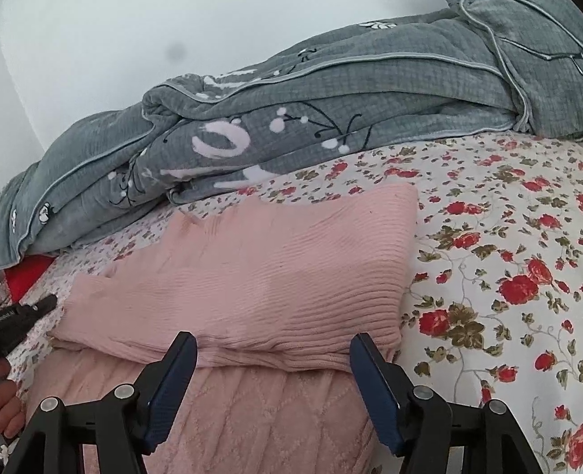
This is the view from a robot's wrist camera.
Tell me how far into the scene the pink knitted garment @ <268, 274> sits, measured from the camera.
18.6 centimeters

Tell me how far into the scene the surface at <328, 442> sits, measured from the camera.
8.9 centimeters

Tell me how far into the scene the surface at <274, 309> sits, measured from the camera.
15.4 centimeters

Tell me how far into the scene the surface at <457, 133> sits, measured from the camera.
31.3 centimeters

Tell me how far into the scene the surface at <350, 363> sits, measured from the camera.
11.5 centimeters

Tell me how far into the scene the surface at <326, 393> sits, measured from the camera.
11.1 centimeters

